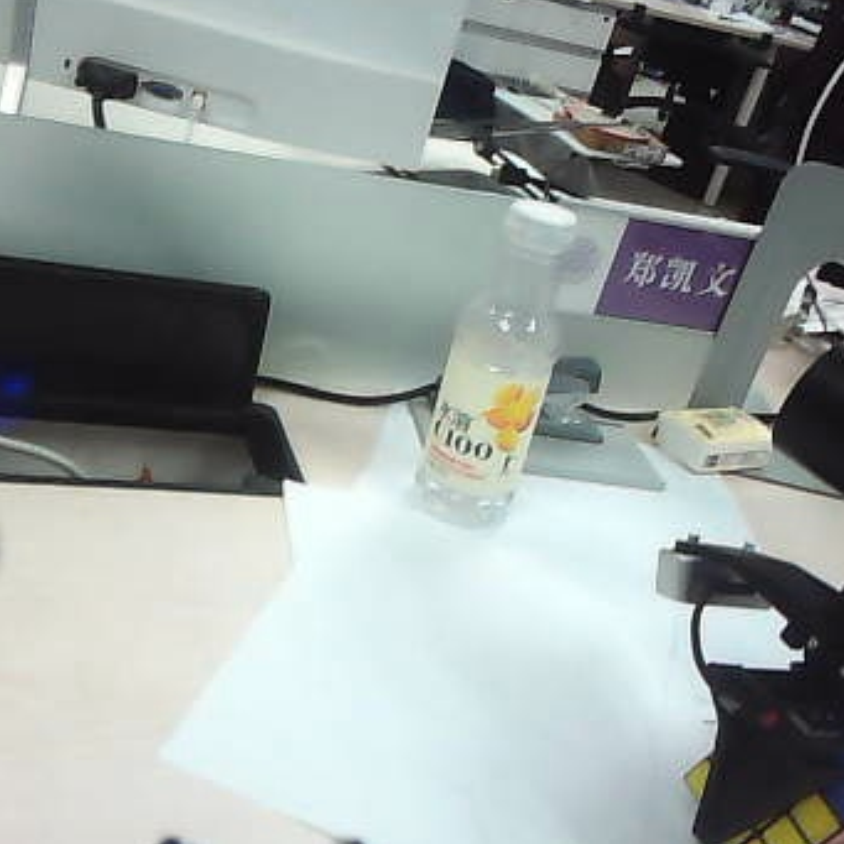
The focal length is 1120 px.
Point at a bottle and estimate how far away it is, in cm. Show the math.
Position in the image: (508, 335)
Endpoints: (455, 519), (546, 203)
Size in the image = √((546 - 455)² + (519 - 203)²) = 329 px
Physical size ≈ 20.4 cm
Distance = focal length × physical size / size in the image = 1120 × 20.4 / 329 = 69.4 cm
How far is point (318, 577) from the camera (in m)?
0.625
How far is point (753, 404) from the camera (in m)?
1.005
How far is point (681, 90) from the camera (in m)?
4.722
